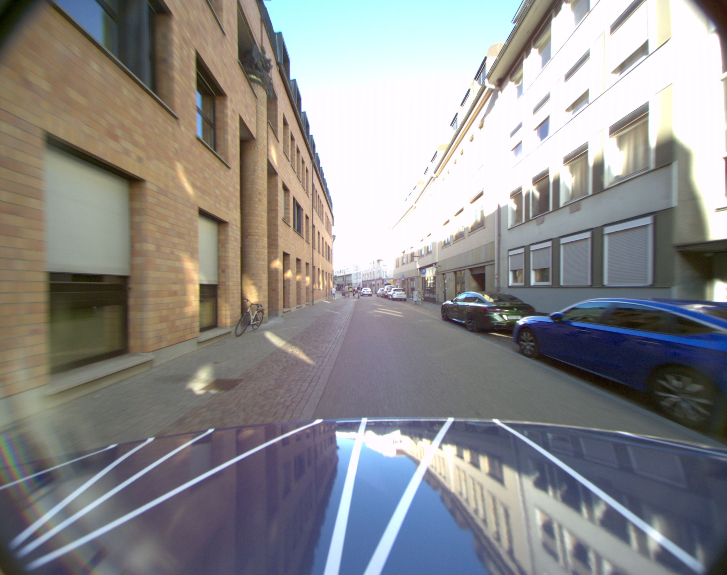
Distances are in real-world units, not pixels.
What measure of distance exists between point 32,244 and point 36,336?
1.12m

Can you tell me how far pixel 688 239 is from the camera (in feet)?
17.8

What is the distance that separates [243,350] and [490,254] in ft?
41.5

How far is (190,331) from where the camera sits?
5929mm

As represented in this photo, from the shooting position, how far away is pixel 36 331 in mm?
3103

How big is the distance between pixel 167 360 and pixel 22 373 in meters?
2.27

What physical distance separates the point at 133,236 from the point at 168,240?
0.67 meters

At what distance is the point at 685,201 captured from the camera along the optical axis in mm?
5403

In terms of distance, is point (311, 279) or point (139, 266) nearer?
point (139, 266)

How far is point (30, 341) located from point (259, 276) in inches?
287

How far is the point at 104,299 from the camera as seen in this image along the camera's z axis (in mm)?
4333

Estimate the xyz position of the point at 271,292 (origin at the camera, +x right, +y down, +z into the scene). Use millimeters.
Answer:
(-4694, 119, 12802)

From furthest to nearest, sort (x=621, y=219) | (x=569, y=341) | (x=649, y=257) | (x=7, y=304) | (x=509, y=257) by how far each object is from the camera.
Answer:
1. (x=509, y=257)
2. (x=621, y=219)
3. (x=649, y=257)
4. (x=569, y=341)
5. (x=7, y=304)

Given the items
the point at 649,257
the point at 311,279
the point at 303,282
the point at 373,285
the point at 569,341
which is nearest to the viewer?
the point at 569,341

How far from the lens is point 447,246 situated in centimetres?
2129

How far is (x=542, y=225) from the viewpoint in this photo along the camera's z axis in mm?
9552

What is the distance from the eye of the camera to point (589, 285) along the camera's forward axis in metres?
7.58

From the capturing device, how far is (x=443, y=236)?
22596mm

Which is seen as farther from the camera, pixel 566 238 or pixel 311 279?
pixel 311 279

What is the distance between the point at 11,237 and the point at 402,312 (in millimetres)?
14994

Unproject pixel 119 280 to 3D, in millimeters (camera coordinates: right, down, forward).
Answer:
(-4306, -180, 4488)

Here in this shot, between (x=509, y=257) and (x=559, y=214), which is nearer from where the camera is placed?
(x=559, y=214)

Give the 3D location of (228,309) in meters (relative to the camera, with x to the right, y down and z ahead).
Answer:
(-4.10, 0.59, 7.68)
